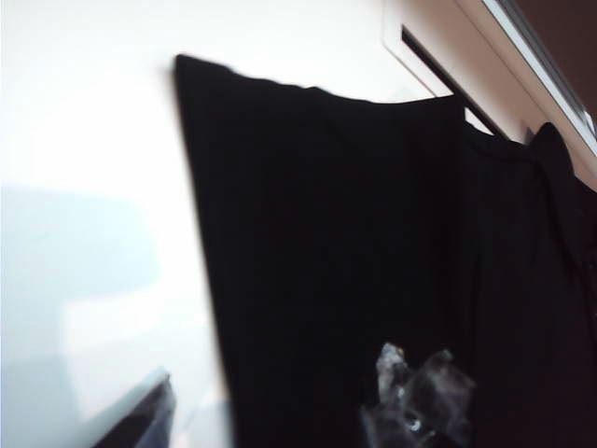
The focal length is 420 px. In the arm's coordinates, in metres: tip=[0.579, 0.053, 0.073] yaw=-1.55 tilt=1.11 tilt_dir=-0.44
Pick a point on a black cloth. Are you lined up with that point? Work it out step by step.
Black cloth: at (366, 224)
Going straight down, the gripper lands at: (215, 397)
Gap right in the picture ≈ 0.057 m
Gap up in the picture ≈ 0.066 m
Picture right, in the arm's axes = (cos(yaw), sin(yaw)) = (cos(-1.55), sin(-1.55)) = (0.021, -1.000)
Picture up, in the arm's axes = (-sin(yaw), cos(yaw)) = (1.000, 0.021)
Move = gap right * picture right + gap up * picture up = 0.057 * (0.021, -1.000) + 0.066 * (1.000, 0.021) = (0.067, -0.056) m
Target = tip + move = (0.579, 0.053) + (0.067, -0.056) = (0.646, -0.003) m
Distance to move = sqrt(0.067^2 + (-0.056)^2) = 0.087 m
Lined up (within 0.02 m)? 0.087 >= 0.02, so no
